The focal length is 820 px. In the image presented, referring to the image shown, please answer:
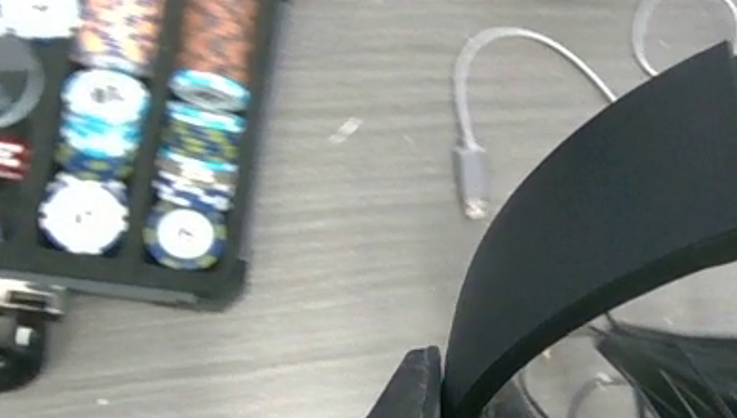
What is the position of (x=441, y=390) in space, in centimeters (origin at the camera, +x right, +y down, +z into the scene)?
(1.0, 2.6, 11.5)

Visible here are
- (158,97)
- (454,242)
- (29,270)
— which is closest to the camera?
(29,270)

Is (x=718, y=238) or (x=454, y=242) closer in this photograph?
(x=718, y=238)

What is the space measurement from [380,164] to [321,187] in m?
0.04

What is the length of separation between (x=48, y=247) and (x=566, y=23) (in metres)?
0.38

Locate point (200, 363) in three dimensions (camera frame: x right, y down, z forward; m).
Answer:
(-0.098, 0.092, 0.496)

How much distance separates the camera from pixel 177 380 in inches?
19.37

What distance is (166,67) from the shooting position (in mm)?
475

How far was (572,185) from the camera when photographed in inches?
3.75

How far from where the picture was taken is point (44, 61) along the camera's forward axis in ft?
1.53

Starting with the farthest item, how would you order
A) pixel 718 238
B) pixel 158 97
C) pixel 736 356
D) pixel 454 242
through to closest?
pixel 454 242
pixel 158 97
pixel 736 356
pixel 718 238

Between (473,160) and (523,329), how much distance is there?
0.46 meters

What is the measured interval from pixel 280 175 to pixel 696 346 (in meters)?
0.27

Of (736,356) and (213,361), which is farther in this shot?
(213,361)

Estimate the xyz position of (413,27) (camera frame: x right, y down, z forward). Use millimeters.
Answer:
(32, -123, 572)

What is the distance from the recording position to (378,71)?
1.837 feet

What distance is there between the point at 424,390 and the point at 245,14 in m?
0.40

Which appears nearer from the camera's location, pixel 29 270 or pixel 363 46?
pixel 29 270

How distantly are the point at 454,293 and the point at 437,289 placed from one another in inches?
0.47

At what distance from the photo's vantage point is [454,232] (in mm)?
546

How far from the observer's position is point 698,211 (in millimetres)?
77

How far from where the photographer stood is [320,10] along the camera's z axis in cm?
56.1

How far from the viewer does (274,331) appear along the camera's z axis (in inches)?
20.03
